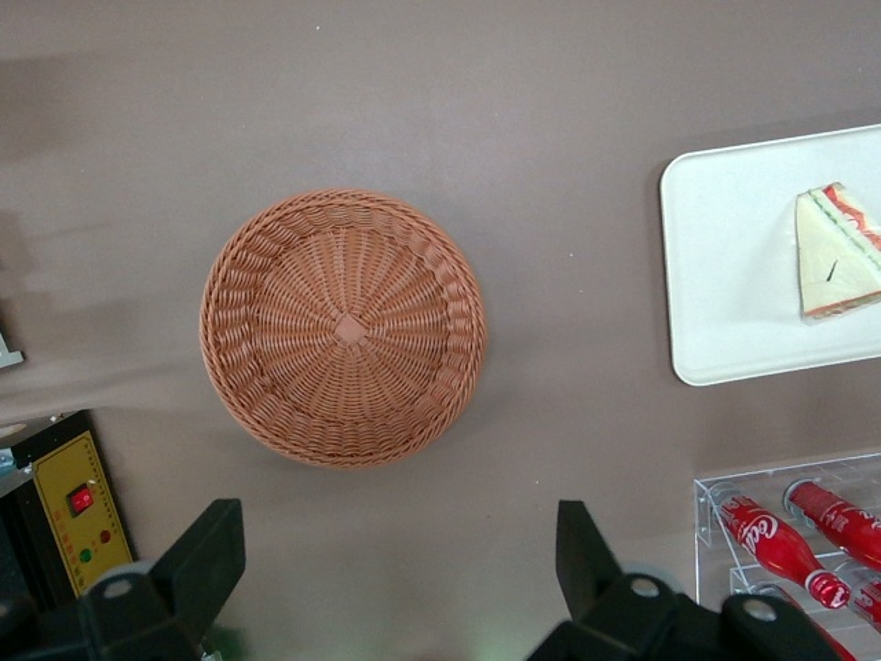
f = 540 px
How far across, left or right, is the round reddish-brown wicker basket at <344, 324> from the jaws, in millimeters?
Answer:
left by 95
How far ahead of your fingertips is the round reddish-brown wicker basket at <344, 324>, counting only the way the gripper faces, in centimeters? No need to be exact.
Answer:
43
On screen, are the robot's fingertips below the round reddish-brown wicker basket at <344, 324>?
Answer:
yes
